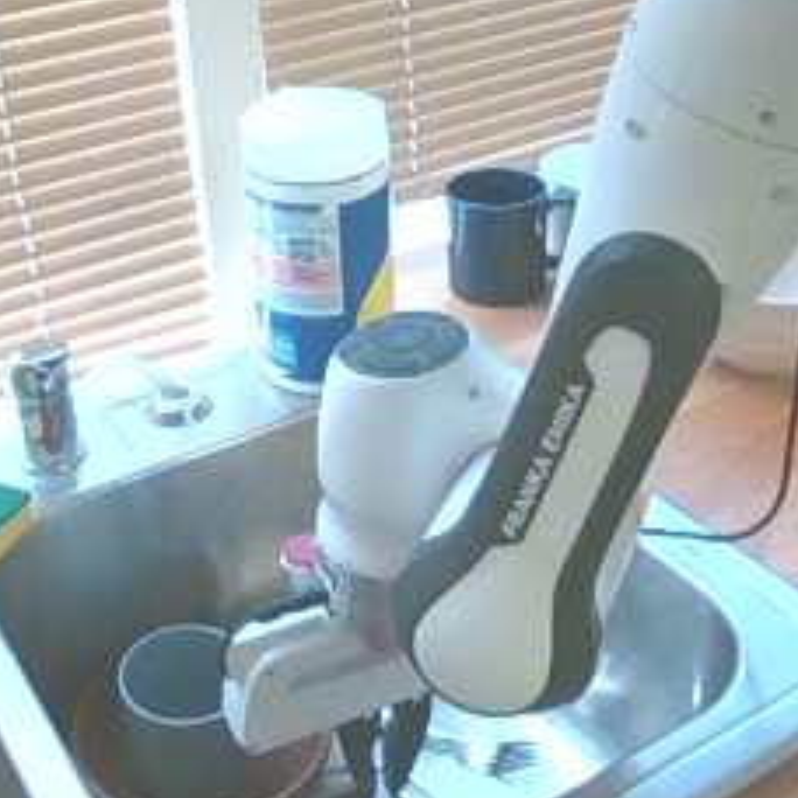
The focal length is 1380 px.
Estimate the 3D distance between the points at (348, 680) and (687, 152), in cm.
41.5
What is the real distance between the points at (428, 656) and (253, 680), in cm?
18.3
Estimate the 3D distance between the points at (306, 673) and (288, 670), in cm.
1.7
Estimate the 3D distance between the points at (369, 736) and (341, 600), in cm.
12.8
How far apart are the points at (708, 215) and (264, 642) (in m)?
0.380
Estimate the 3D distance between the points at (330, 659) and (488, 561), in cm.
22.5
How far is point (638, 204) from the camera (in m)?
0.536
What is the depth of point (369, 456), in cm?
70.2
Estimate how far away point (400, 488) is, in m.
0.705
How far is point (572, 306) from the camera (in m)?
0.537
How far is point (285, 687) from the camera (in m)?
0.764
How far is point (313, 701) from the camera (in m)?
0.780
